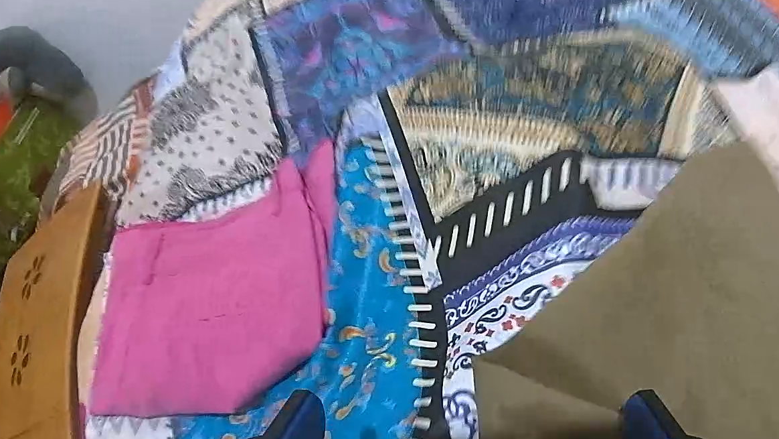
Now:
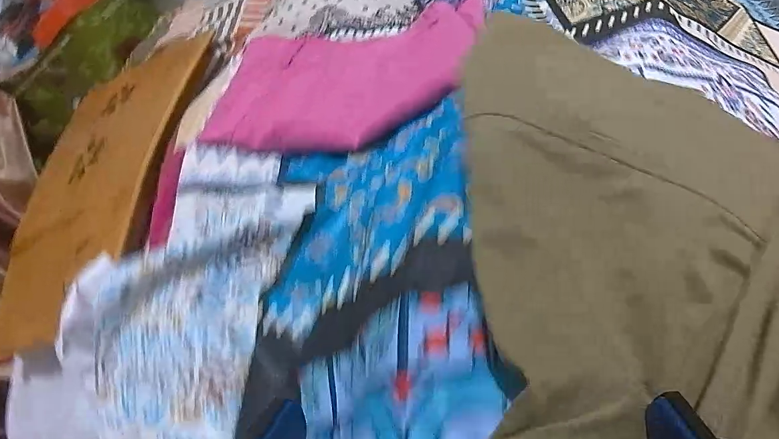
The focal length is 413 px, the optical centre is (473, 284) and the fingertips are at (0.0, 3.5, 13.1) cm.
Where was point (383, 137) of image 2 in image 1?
[256, 395]
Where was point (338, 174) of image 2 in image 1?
out of view
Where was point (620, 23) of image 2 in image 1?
[500, 229]
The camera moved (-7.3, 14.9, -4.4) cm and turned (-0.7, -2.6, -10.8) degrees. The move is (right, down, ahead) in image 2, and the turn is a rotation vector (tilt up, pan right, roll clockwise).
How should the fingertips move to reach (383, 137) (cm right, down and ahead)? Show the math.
In image 1: (256, 395)
Lens distortion: too large to triangulate
Depth by eye ≈ 28.2 cm
Right of the camera ≈ -6.6 cm
Down from the camera ≈ -10.6 cm
Offset = (right, down, depth) − fingertips = (-6.6, -10.6, 28.2) − (0.0, 3.5, 13.1) = (-6.6, -14.1, 15.1) cm
Would the fingertips close on that exact spot? no
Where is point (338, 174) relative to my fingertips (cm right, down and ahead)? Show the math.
In image 1: out of view, so can't triangulate
Depth by eye ≈ 27.6 cm
Right of the camera ≈ -9.7 cm
Down from the camera ≈ -7.8 cm
Offset = (right, down, depth) − fingertips = (-9.7, -7.8, 27.6) − (0.0, 3.5, 13.1) = (-9.7, -11.3, 14.5) cm
Would the fingertips close on that exact spot? no
